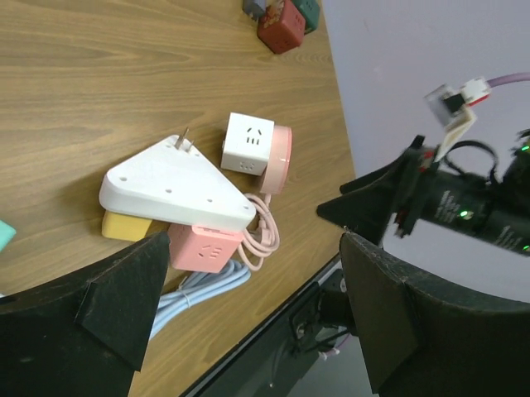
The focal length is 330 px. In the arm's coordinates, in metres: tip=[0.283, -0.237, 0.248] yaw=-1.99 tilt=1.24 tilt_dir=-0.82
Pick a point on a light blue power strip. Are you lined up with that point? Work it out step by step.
Light blue power strip: pixel (8, 231)
Going straight down, the gripper lands at: (70, 248)
Error right in the picture ~ -0.053 m
Error up in the picture ~ 0.011 m
Picture right, in the arm's axes = (cos(yaw), sin(yaw)) = (cos(-1.99), sin(-1.99)) = (-0.407, -0.913)
Picture up, in the arm's axes = (-sin(yaw), cos(yaw)) = (0.913, -0.407)
Move = error right * picture right + error up * picture up = -0.053 * (-0.407, -0.913) + 0.011 * (0.913, -0.407) = (0.032, 0.044) m
New position = tip + move = (0.283, -0.237) + (0.032, 0.044) = (0.315, -0.193) m
Length of the move = sqrt(0.032**2 + 0.044**2) = 0.054 m
Lined up (within 0.02 m)? 0.054 >= 0.02, so no
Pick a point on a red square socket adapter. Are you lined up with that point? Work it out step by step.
Red square socket adapter: pixel (275, 175)
Going straight down, the gripper lands at: (70, 248)
Error right in the picture ~ 0.216 m
Error up in the picture ~ 0.100 m
Picture right, in the arm's axes = (cos(yaw), sin(yaw)) = (cos(-1.99), sin(-1.99)) = (-0.407, -0.913)
Picture up, in the arm's axes = (-sin(yaw), cos(yaw)) = (0.913, -0.407)
Move = error right * picture right + error up * picture up = 0.216 * (-0.407, -0.913) + 0.100 * (0.913, -0.407) = (0.003, -0.238) m
New position = tip + move = (0.283, -0.237) + (0.003, -0.238) = (0.286, -0.475) m
Length of the move = sqrt(0.003**2 + (-0.238)**2) = 0.238 m
Lined up (within 0.02 m)? 0.238 >= 0.02, so no
